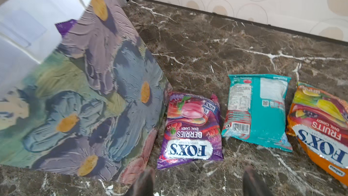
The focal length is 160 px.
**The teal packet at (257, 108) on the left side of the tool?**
no

